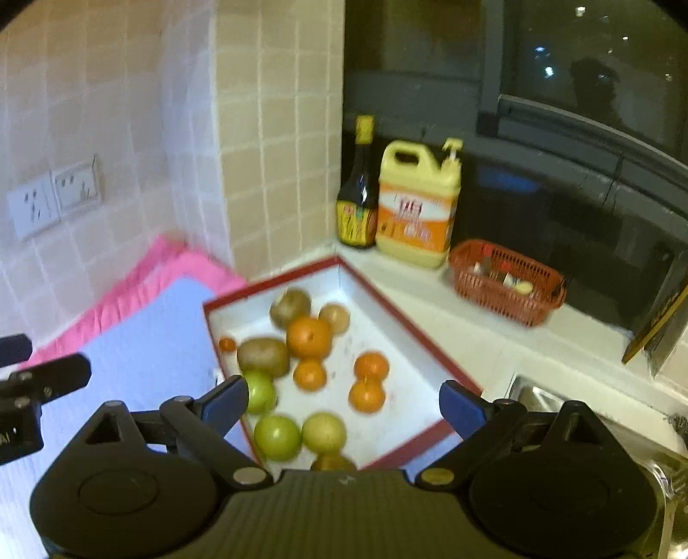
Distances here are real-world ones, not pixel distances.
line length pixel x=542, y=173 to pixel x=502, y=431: 521 mm
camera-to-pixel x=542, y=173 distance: 432 mm
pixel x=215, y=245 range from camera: 515 mm
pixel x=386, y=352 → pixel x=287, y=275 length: 184 mm
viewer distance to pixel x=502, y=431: 69 mm
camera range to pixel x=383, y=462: 269 mm
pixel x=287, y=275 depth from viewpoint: 475 mm
